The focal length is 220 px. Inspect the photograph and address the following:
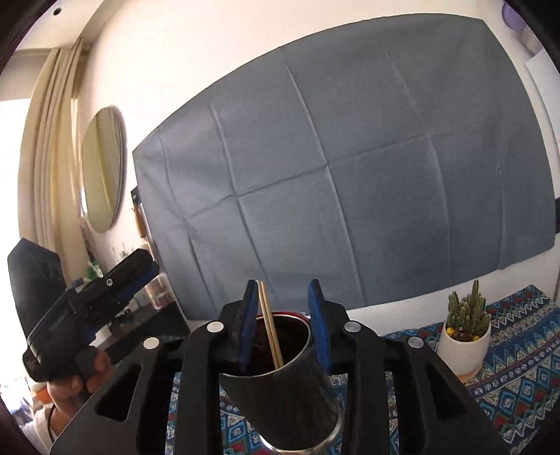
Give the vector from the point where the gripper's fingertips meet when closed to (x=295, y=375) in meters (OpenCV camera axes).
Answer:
(0.011, 0.073, 0.011)

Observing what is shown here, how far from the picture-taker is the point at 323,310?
85 mm

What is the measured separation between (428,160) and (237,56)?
484mm

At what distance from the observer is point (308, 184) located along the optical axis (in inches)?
15.91

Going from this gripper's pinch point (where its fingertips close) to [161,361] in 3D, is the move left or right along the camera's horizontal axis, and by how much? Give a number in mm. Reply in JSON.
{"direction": "left", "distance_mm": 41}

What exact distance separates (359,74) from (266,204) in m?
0.337

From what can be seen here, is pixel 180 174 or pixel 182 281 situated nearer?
pixel 180 174

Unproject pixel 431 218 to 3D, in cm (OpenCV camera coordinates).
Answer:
(28.4, -2.7, 32.9)

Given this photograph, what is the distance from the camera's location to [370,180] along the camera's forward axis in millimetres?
359

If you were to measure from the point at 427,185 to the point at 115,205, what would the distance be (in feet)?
3.209

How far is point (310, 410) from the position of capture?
14.7 centimetres

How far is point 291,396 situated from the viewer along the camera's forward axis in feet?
0.452

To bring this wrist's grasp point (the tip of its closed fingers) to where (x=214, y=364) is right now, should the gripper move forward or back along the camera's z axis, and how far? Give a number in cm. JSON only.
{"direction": "back", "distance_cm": 6.8}

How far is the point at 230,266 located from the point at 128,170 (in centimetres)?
53.6

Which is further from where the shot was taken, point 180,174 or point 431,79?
point 180,174

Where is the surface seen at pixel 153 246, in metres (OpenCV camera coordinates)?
(-0.418, 0.045, 0.629)

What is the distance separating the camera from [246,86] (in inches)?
15.71

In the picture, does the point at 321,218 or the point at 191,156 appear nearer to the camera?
the point at 321,218

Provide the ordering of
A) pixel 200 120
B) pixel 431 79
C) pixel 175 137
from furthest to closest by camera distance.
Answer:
pixel 175 137 → pixel 200 120 → pixel 431 79

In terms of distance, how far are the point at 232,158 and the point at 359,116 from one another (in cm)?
28.2

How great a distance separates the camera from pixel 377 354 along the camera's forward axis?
5.7cm

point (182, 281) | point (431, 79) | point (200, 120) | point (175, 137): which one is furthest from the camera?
point (182, 281)

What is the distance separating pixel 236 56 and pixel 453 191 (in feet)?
1.842

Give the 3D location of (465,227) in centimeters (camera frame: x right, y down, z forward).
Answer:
(36.2, -1.1, 30.3)

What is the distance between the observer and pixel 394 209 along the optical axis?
35.4cm

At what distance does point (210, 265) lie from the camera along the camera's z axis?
54.7 centimetres

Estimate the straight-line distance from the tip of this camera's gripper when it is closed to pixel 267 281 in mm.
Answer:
371
